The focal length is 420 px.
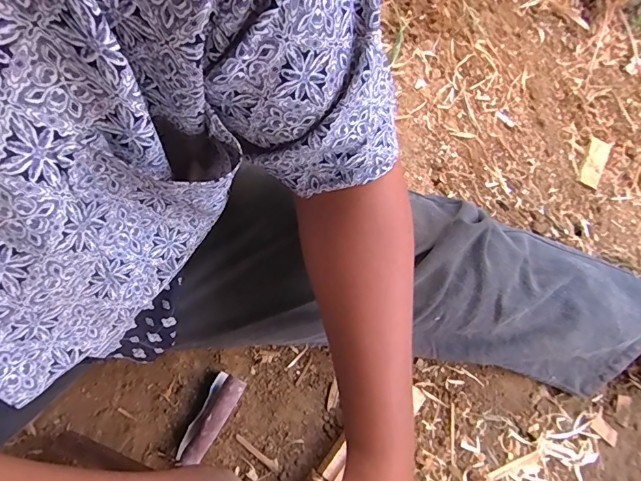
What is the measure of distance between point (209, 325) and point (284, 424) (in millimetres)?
183

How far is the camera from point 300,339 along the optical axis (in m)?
0.43

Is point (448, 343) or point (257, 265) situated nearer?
point (257, 265)

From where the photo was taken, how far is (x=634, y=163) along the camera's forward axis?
0.78m

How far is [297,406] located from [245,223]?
24.5cm

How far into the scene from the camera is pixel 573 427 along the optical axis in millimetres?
592

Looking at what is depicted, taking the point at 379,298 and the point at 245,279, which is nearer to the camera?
the point at 379,298

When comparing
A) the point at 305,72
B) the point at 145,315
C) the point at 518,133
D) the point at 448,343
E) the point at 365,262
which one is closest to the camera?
the point at 305,72

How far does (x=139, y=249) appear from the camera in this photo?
0.922ft

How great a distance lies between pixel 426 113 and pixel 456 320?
1.046 feet

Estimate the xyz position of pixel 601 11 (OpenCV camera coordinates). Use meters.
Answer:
(0.528, -0.429, 0.786)

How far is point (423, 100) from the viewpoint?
611 mm

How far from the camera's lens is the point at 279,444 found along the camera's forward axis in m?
0.48

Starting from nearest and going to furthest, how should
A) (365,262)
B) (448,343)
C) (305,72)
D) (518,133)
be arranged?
(305,72) → (365,262) → (448,343) → (518,133)

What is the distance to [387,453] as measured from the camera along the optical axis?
27.9 cm

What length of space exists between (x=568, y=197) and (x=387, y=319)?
58.1cm

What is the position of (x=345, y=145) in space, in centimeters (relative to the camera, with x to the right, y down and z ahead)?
(1.5, -5.9, 25.7)

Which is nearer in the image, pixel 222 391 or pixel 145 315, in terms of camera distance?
pixel 145 315

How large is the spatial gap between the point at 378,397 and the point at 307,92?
7.86 inches

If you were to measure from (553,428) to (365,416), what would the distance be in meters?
0.44

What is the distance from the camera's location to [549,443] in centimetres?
56.1

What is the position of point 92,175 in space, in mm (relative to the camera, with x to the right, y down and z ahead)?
(-120, -34, 220)

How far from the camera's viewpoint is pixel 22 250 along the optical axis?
21.9 centimetres
